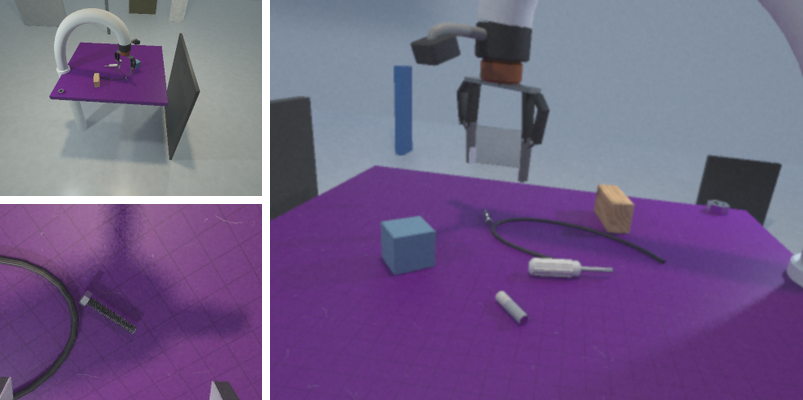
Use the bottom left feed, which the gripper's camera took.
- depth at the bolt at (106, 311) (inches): 8.9
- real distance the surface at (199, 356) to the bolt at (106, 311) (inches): 2.9
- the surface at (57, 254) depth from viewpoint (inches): 8.5
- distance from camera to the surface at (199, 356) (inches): 9.8
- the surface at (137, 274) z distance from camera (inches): 8.8
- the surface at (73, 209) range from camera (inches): 8.2
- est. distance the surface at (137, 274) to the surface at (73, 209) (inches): 2.2
